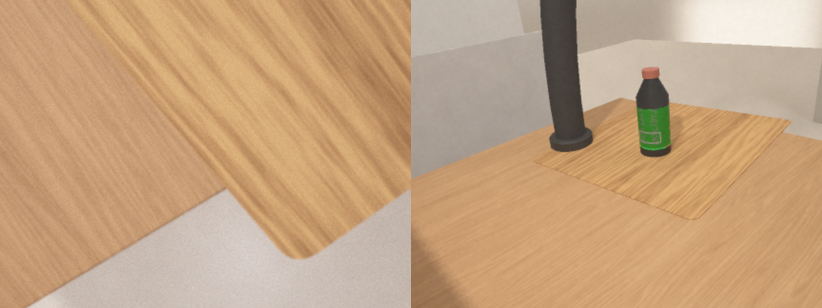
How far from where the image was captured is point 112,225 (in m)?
0.396

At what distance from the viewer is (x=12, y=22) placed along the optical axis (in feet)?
1.179

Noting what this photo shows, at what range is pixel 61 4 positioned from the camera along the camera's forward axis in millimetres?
357

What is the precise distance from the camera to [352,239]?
122.9cm

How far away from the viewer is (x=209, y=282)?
125.1 centimetres

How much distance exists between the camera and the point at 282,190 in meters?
0.390

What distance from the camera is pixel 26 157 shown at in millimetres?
383

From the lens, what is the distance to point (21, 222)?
0.395 m
